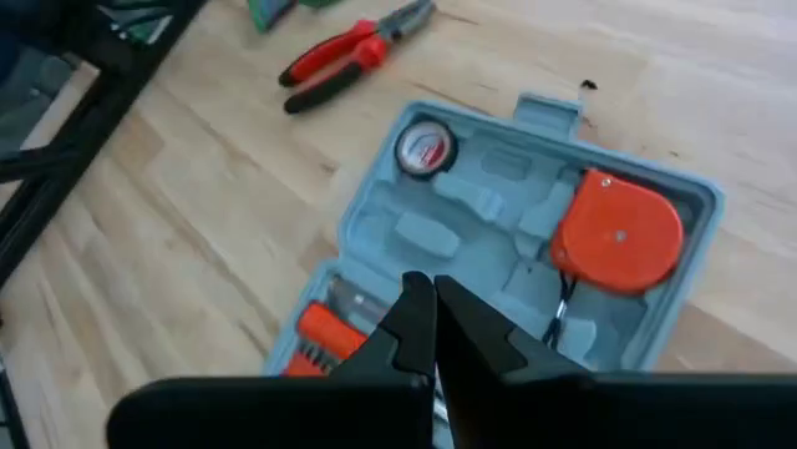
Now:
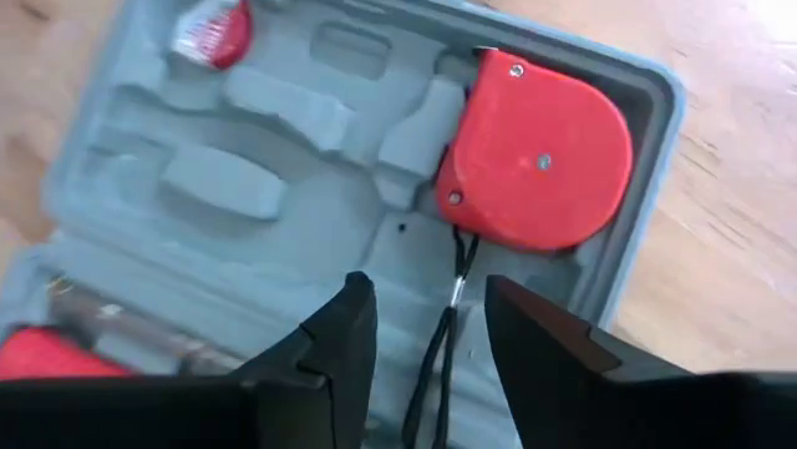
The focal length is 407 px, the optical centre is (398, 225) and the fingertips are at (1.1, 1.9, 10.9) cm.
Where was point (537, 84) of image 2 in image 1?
[619, 191]
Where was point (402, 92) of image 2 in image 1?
[535, 190]
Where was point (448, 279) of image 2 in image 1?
[557, 303]
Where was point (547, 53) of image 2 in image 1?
[629, 170]
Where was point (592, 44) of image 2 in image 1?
[660, 167]
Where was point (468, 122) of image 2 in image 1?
[573, 210]
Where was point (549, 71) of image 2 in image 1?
[629, 184]
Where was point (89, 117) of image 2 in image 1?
[362, 195]
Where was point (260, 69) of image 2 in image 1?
[452, 173]
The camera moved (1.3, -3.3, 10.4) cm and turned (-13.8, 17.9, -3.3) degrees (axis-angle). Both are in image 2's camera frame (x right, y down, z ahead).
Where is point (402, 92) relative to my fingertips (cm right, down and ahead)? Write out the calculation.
Same point in image 1: (535, 190)
Lens distortion: small
Corrected for the turn = (535, 190) rotated by (13.8, -17.9, 3.3) degrees = (410, 96)
Parallax in x = 410 − 402 = 8 px, too small to triangulate
Estimated depth ≈ 15.6 cm
Right of the camera = (x − centre x) × depth / focal length = (402 − 398) × 15.6 / 407 = 0.2 cm
Down from the camera = (y − centre y) × depth / focal length = (92 − 225) × 15.6 / 407 = -5.1 cm
Offset = (right, down, depth) − fingertips = (0.2, -5.1, 15.6) − (1.1, 1.9, 10.9) = (-0.9, -7.0, 4.7) cm
Between the fingers? no
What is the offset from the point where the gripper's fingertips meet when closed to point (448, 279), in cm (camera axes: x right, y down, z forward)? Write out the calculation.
Same point in image 1: (557, 303)
Lens distortion: small
Corrected for the turn = (557, 303) rotated by (13.8, -17.9, 3.3) degrees = (419, 206)
Parallax in y = 206 − 279 = -73 px
Pixels from centre = 206 − 225 = -19 px
Depth = (focal length × move down − pixels from centre × move ahead) / parallax = (407 × (-3.3) − (-19) × 10.4) / (-73) = (-1343.1 − (-197.6)) / (-73) = -1145.5 / (-73) = 15.7 cm
Right of the camera = (x − centre x) × depth / focal length = (448 − 398) × 15.7 / 407 = 1.9 cm
Down from the camera = (y − centre y) × depth / focal length = (279 − 225) × 15.7 / 407 = 2.1 cm
Offset = (right, down, depth) − fingertips = (1.9, 2.1, 15.7) − (1.1, 1.9, 10.9) = (0.8, 0.2, 4.8) cm
Between the fingers? no
